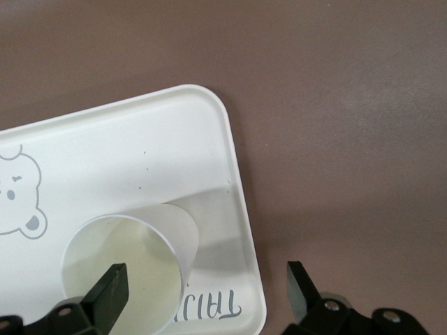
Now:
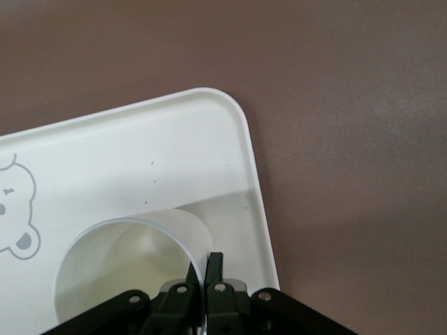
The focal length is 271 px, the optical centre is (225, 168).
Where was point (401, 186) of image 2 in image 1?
[366, 172]
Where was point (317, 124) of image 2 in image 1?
[291, 117]
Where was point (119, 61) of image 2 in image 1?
[113, 59]
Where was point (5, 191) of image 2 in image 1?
[14, 178]
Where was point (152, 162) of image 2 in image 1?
[144, 152]
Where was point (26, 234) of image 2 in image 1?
[34, 216]
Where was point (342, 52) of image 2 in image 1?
[315, 50]
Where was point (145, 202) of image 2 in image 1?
[139, 188]
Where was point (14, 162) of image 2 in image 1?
[20, 153]
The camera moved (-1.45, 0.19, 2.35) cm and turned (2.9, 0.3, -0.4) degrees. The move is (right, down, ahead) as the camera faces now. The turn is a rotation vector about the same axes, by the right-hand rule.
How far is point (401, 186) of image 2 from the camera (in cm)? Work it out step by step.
In image 1: (366, 172)
Lens distortion: small
Without the rotation = (366, 172) rotated by (-2.9, -0.3, 0.4) degrees = (364, 187)
Parallax in x = 364 - 401 = -37 px
Pixels from centre = 364 - 225 = 139 px
Depth = (focal length · move right - pixels from centre · move ahead) / parallax = (271 · (-1.45) - 139 · 2.35) / (-37) = (-392.95 - 326.65) / (-37) = -719.6 / (-37) = 19.4 cm
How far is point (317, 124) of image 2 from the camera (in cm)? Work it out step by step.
In image 1: (291, 117)
Lens distortion: small
Without the rotation = (291, 117) rotated by (-2.9, -0.3, 0.4) degrees = (289, 132)
Parallax in x = 289 - 317 = -28 px
Pixels from centre = 289 - 225 = 64 px
Depth = (focal length · move right - pixels from centre · move ahead) / parallax = (271 · (-1.45) - 64 · 2.35) / (-28) = (-392.95 - 150.4) / (-28) = -543.35 / (-28) = 19.4 cm
